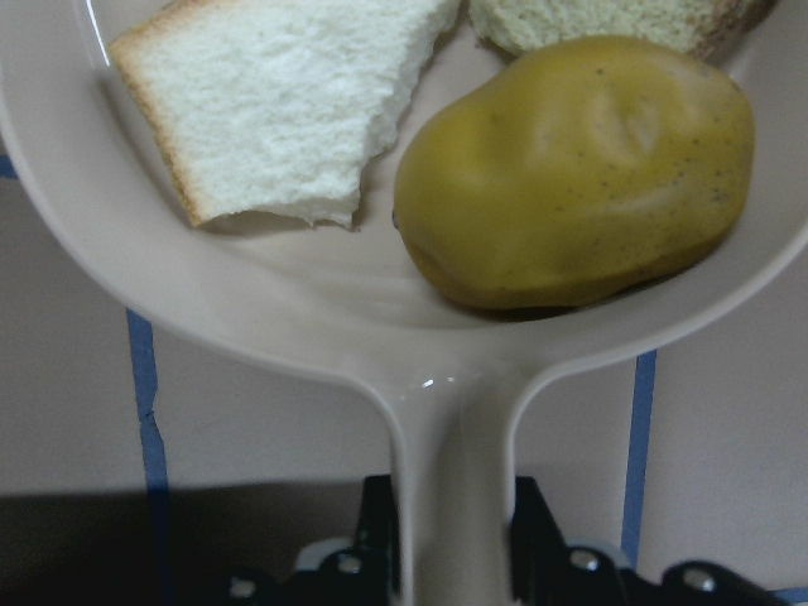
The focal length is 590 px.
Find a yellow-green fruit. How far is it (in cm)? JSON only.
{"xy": [587, 173], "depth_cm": 14.9}
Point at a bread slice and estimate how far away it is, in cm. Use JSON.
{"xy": [270, 100], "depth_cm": 19.2}
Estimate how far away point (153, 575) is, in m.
0.290
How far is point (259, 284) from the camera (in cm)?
19.8
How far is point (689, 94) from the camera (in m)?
0.151
